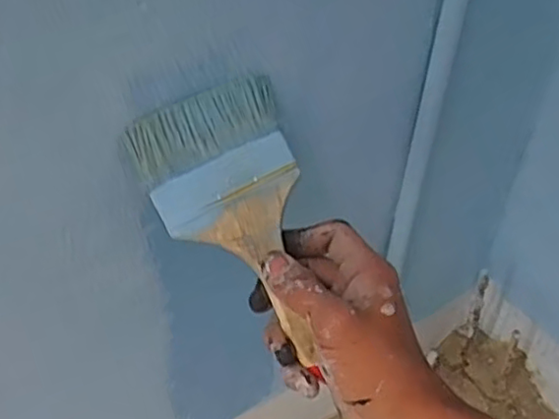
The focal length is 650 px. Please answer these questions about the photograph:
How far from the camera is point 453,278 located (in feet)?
2.509

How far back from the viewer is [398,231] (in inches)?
23.13

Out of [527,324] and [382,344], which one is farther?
[527,324]

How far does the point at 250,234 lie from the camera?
0.407 meters

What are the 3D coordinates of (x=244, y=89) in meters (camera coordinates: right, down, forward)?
(-0.022, -0.076, 0.410)

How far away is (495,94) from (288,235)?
34.4cm

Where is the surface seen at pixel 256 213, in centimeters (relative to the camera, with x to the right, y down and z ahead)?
(-1.5, 0.3, 41.1)

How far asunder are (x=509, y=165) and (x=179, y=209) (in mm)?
415

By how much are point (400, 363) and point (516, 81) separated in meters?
0.382

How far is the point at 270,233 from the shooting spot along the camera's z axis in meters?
0.411

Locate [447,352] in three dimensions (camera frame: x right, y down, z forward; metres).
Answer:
(0.205, 0.175, 0.791)

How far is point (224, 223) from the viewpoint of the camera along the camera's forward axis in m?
0.405

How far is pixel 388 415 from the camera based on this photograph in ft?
1.172

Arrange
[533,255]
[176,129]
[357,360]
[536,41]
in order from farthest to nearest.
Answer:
[533,255] > [536,41] > [176,129] > [357,360]

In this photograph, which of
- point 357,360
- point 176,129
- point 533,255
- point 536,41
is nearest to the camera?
point 357,360

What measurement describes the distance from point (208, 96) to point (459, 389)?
537 mm

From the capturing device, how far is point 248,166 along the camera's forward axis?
1.369ft

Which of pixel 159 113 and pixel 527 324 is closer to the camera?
pixel 159 113

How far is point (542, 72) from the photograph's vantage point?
2.013 ft

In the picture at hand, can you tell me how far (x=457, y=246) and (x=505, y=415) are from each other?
0.203 metres

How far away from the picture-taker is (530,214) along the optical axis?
0.691 meters

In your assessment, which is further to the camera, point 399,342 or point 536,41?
point 536,41

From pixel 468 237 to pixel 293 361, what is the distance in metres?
0.406
